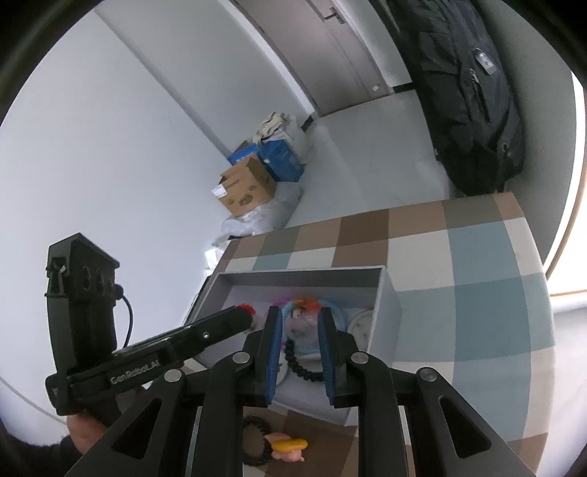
[request] Calculate the distance from point (367, 112) to point (175, 371). [cm]
[reply] 217.8cm
[request] Calculate the distance from point (238, 96) to point (470, 326). [cm]
[reply] 185.1cm
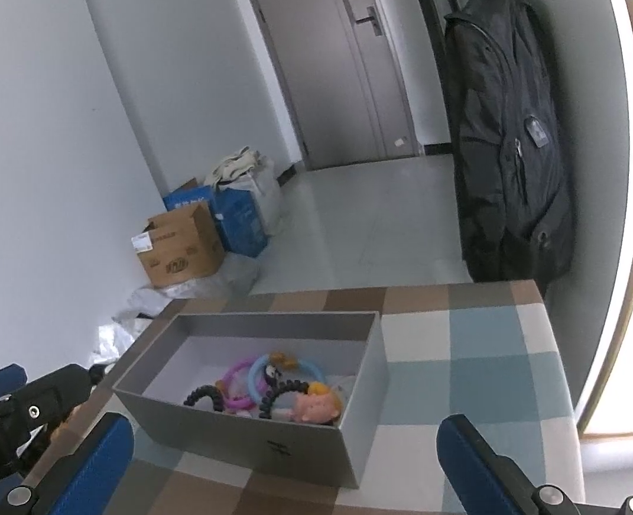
[request] Calculate the distance from point (312, 489) to point (50, 249). [cm]
[reply] 111.0cm
[request] Calculate the distance from point (324, 166) to point (21, 91). [cm]
[reply] 211.6cm
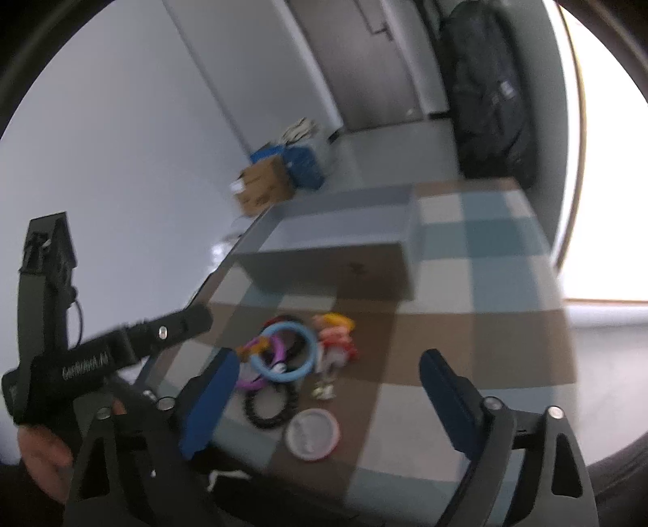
[request] Calculate the distance from point (436, 448) to point (261, 188). [cm]
[reply] 123.5cm
[request] Calculate the distance from point (332, 336) to point (304, 360). [cm]
[reply] 3.4cm
